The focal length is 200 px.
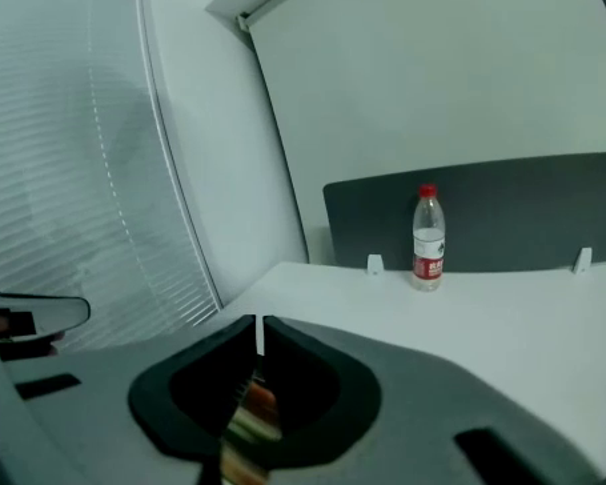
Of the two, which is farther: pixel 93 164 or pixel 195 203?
pixel 195 203

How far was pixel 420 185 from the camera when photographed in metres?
0.392

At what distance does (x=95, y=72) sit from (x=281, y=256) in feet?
2.678

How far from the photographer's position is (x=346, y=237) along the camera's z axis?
53.4cm

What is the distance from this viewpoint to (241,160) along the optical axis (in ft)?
1.935

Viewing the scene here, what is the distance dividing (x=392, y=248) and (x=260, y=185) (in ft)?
1.503

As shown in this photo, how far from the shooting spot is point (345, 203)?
49.3 centimetres

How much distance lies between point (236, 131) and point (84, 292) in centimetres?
61.2

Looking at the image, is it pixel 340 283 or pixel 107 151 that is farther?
pixel 340 283

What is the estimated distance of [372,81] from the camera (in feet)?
1.539

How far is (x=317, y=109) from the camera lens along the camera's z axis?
1.880 feet

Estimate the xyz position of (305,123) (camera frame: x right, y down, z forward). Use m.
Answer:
(0.022, -0.399, 0.611)

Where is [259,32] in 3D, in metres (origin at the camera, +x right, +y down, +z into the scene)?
(-0.121, -0.779, 0.501)

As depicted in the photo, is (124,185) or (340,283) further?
(340,283)

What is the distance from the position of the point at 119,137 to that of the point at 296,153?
1.821 ft

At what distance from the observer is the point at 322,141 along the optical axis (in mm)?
618

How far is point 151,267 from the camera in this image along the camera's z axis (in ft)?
1.272

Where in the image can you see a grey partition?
[498, 209]
